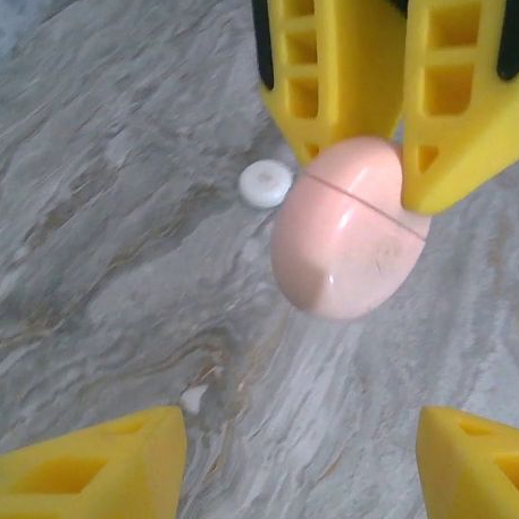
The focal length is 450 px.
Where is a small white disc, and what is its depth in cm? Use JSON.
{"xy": [266, 183], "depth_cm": 40.3}
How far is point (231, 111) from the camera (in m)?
0.486
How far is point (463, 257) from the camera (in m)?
0.366
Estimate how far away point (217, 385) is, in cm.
33.8
